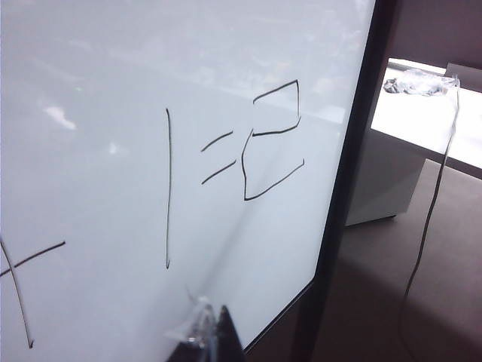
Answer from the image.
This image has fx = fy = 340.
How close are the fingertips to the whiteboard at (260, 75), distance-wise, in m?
~0.206 m.

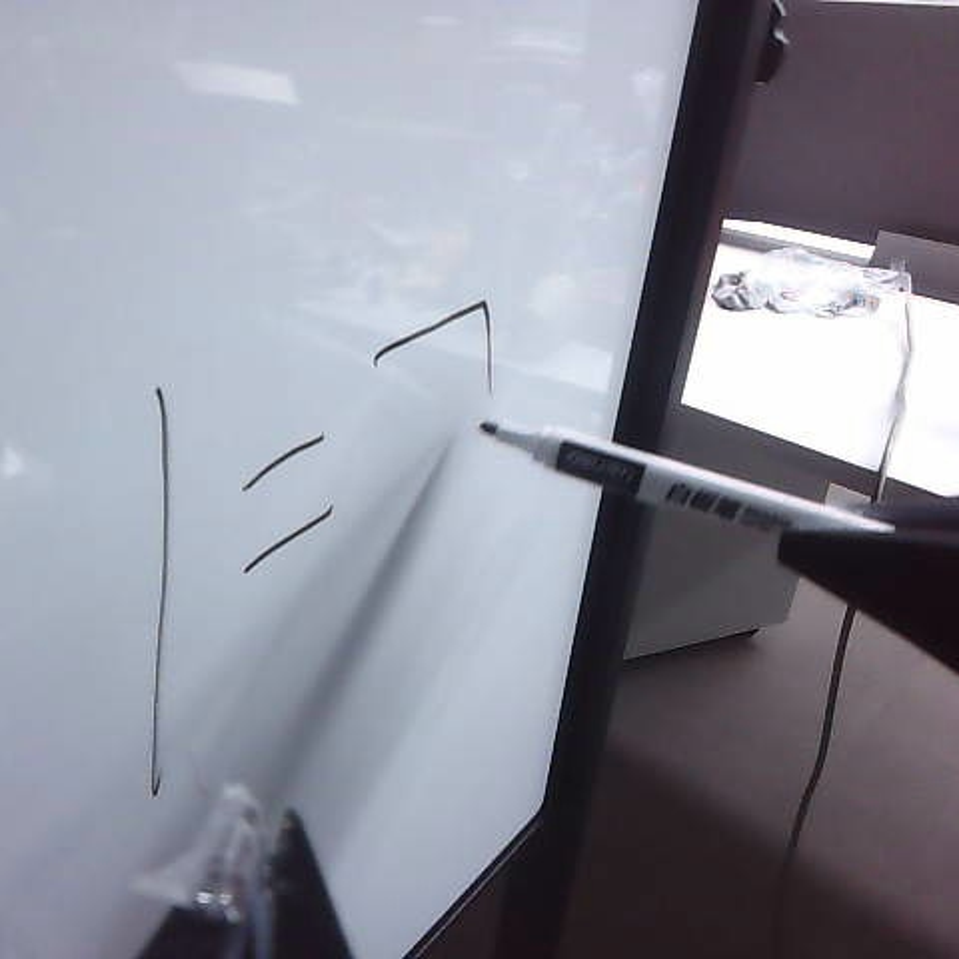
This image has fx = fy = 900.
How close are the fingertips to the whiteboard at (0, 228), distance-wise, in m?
~0.131 m.

